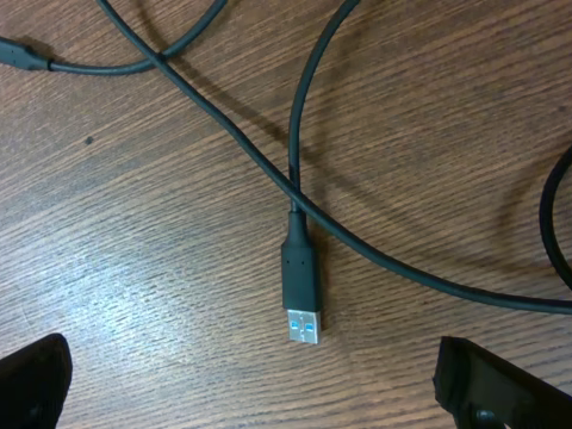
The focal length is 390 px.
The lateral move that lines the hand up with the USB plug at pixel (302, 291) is 1.6 centimetres to the right.
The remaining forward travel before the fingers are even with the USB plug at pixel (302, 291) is 4.7 centimetres.
